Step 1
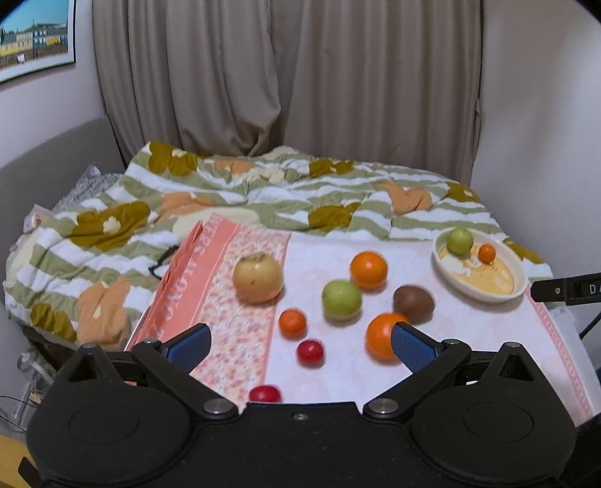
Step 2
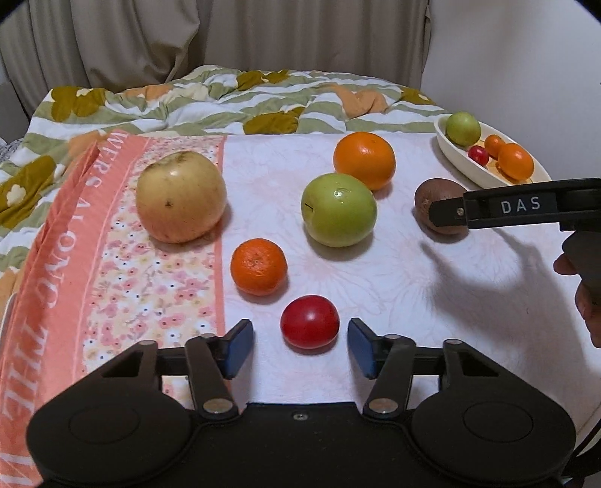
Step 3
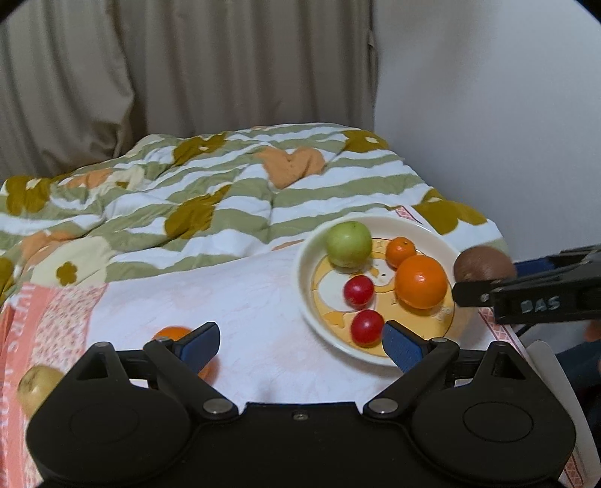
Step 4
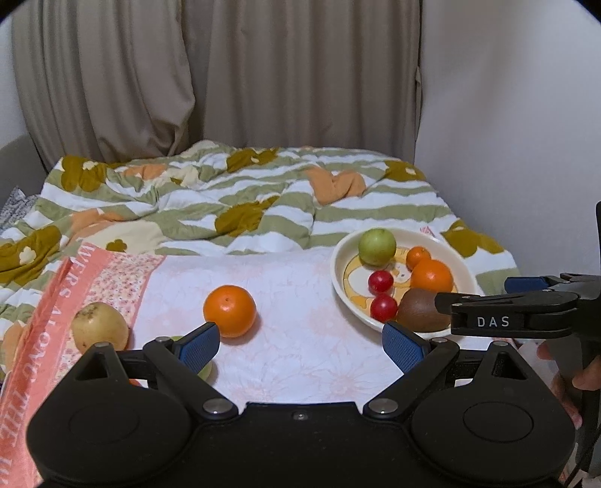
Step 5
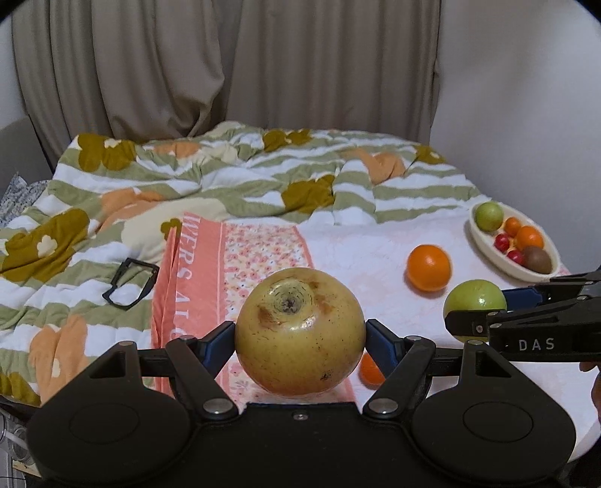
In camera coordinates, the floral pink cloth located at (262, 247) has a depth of 367 mm.
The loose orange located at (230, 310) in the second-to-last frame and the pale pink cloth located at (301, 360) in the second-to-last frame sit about 90 mm from each other.
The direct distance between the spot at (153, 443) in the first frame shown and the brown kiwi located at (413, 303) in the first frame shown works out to 358 mm.
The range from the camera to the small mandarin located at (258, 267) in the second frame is 165 mm.
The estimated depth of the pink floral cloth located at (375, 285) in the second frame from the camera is 192 mm.
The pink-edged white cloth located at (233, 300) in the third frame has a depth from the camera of 294 mm.
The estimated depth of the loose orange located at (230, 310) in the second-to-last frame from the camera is 280 mm.
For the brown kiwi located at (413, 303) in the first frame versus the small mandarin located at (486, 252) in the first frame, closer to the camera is the brown kiwi.
